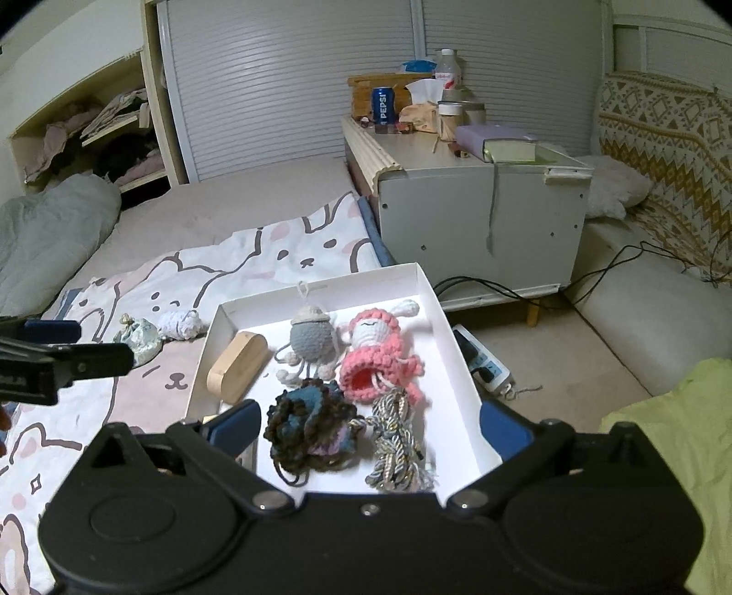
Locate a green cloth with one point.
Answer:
[677,440]

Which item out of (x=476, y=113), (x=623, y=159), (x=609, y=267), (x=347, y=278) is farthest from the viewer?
(x=623, y=159)

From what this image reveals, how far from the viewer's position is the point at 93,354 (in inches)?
5.15

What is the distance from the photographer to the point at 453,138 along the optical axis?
614mm

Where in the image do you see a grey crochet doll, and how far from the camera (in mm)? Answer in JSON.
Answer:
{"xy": [312, 341], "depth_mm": 360}

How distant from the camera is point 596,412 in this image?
524 millimetres

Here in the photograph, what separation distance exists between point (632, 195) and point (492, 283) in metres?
0.85

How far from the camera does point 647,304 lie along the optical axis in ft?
1.86

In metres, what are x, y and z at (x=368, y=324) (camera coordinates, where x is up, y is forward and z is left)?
(-0.008, 0.344, 0.004)

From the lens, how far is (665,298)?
0.56 meters

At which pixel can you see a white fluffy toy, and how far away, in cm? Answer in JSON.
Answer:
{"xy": [180, 323], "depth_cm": 42.6}

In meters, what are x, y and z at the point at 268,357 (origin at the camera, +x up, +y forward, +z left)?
(-0.049, 0.397, 0.127)

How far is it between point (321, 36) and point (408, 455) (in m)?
1.25

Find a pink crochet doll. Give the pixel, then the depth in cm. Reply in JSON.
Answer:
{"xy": [373, 355], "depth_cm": 30.2}

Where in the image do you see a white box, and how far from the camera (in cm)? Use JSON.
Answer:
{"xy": [442, 316], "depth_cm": 34.1}

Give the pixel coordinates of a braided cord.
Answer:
(396, 435)

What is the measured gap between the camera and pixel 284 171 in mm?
1028

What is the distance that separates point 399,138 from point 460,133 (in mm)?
166

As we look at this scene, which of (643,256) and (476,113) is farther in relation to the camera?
(643,256)

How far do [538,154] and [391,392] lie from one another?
0.50 m

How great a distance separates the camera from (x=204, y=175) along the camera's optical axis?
1116 mm

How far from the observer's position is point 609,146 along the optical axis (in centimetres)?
106.3

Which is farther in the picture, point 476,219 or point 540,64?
point 540,64
